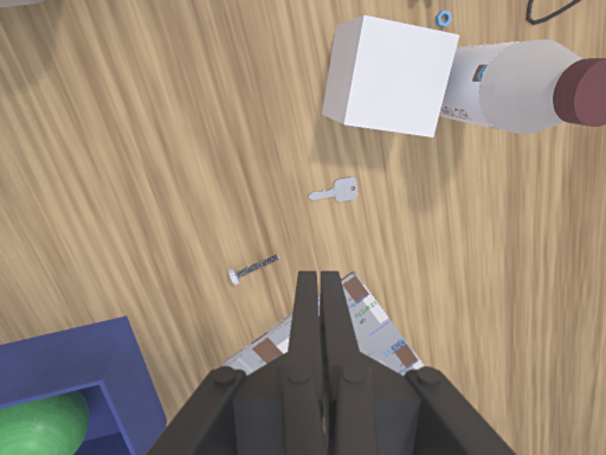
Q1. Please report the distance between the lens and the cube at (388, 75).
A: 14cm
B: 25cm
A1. B

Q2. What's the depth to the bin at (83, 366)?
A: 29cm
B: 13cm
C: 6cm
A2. A

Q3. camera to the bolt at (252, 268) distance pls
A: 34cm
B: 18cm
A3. A

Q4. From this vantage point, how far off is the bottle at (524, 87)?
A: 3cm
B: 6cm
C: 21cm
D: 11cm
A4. C

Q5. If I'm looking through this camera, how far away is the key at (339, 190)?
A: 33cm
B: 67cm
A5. A

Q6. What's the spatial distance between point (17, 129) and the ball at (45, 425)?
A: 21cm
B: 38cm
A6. A

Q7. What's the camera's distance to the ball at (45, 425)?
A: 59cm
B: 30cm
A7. B

